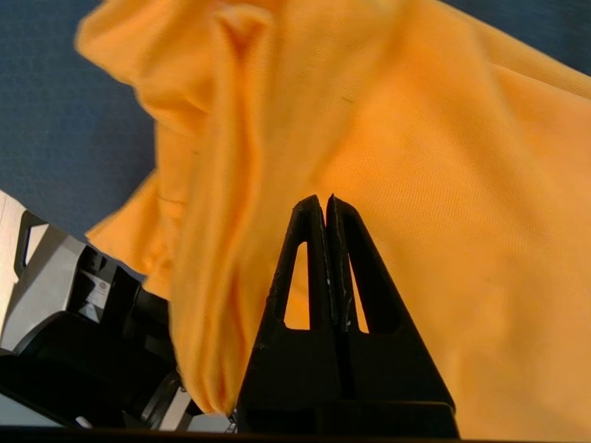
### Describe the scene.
A bright yellow-orange piece of fabric lies rumpled over a dark blue surface, with folds bunched up on the left. Black gripper fingers point into the view from the bottom. Some black and grey equipment is visible in the lower left corner.

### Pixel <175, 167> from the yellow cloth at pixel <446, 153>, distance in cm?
~10.7 cm

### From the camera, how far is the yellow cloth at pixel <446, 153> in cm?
Looks like 14.5 cm.

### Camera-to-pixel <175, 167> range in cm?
It's roughly 16.6 cm from the lens.

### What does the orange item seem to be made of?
Soft woven or knitted fabric.

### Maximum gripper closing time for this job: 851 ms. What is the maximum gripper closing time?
The maximum gripper closing time is 851 ms.

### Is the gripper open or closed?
Closed, or very nearly so.

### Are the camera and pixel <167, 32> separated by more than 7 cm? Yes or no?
Yes.

